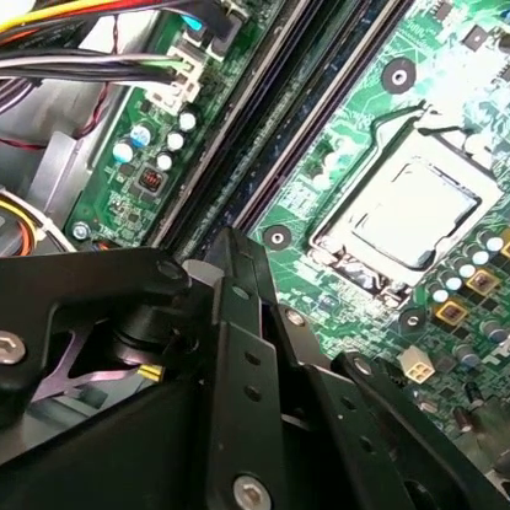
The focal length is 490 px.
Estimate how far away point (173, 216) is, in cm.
18.8
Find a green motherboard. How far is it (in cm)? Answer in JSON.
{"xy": [427, 232], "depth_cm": 19.5}
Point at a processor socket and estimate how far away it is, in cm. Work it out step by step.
Position in the image: (418, 193)
Edge pixels: (338, 272), (464, 134)
Size in pixels = √((464 - 338)² + (272 - 134)²) = 187 px
Physical size ≈ 7.1 cm
Depth = focal length × physical size / size in pixels = 490 × 7.1 / 187 = 18.6 cm
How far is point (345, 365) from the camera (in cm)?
11.8
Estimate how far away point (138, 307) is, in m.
0.11
